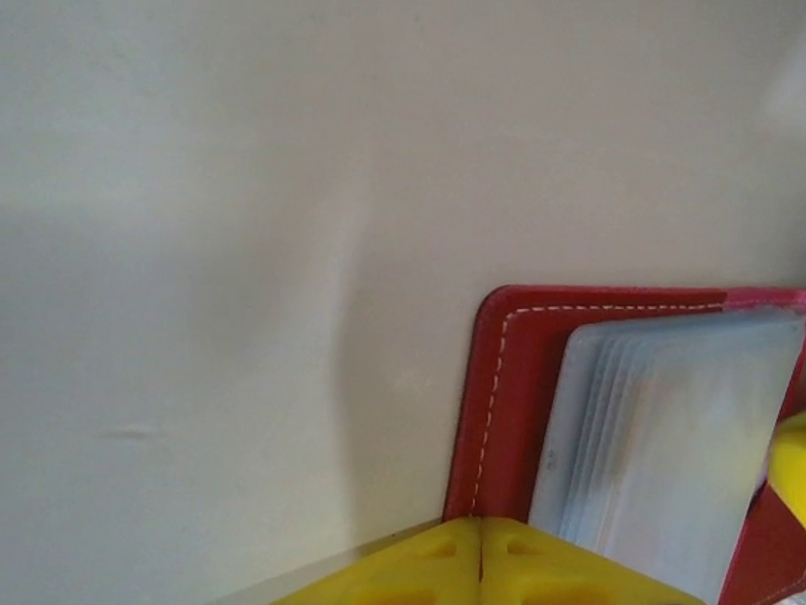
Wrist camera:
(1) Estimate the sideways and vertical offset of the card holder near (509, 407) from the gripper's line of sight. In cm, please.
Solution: 0.4 centimetres to the right, 2.4 centimetres up
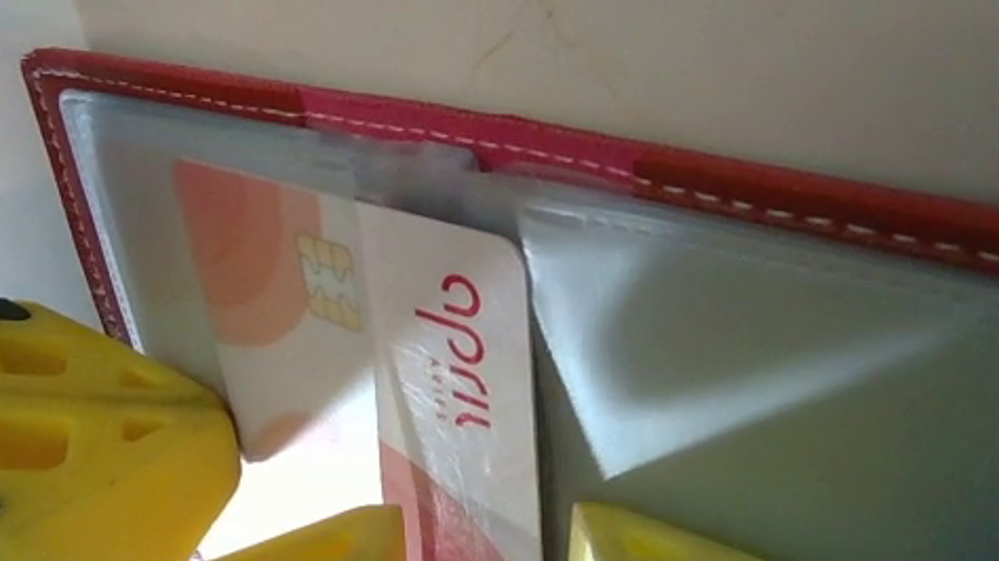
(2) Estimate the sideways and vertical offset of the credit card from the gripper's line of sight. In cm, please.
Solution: 0.6 centimetres to the left, 1.9 centimetres up
